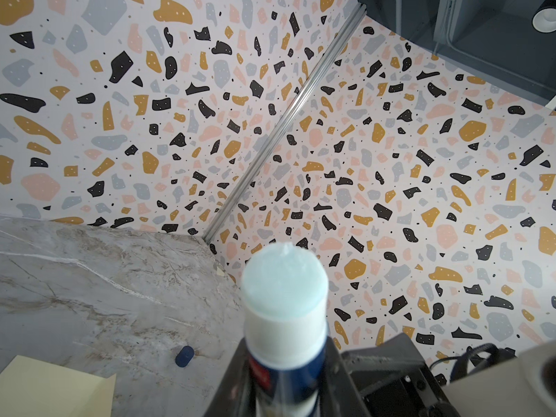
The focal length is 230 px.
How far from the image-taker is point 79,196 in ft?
1.85

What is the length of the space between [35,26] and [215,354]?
2.028ft

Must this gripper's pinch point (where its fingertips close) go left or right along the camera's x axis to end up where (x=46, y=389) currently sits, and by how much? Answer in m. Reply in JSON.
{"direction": "left", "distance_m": 0.301}

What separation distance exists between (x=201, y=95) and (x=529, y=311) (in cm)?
94.6

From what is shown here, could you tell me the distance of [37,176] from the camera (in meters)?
0.49

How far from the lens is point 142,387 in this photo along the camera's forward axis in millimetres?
372

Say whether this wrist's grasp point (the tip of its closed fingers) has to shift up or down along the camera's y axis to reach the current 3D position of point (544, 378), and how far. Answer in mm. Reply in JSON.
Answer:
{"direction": "down", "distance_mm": 24}

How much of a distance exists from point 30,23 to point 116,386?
0.53m

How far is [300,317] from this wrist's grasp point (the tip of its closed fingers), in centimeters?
4.5

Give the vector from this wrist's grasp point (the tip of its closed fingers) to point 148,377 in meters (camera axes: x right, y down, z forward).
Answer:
(-0.219, 0.208, 0.297)

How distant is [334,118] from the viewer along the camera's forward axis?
0.81 m

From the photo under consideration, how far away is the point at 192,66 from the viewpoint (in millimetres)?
568

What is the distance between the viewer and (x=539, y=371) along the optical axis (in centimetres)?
10.8

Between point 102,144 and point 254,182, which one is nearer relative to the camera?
point 102,144

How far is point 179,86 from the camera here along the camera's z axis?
22.60 inches

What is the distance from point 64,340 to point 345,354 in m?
0.45

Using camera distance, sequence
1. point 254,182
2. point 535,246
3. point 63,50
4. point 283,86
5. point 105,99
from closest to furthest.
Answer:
point 63,50 < point 105,99 < point 535,246 < point 283,86 < point 254,182

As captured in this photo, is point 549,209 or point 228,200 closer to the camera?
point 549,209

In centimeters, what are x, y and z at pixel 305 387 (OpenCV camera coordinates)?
(0.9, 5.1, 6.8)

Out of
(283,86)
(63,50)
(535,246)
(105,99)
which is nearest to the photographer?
(63,50)

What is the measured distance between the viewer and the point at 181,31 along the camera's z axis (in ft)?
1.70

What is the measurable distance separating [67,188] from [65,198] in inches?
0.99

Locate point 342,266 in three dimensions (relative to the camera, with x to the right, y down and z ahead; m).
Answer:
(0.205, 0.172, 0.720)

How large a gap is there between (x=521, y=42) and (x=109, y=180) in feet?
11.20

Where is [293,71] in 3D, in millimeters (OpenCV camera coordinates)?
(52, -414, 776)

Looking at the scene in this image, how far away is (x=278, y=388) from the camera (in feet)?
0.22
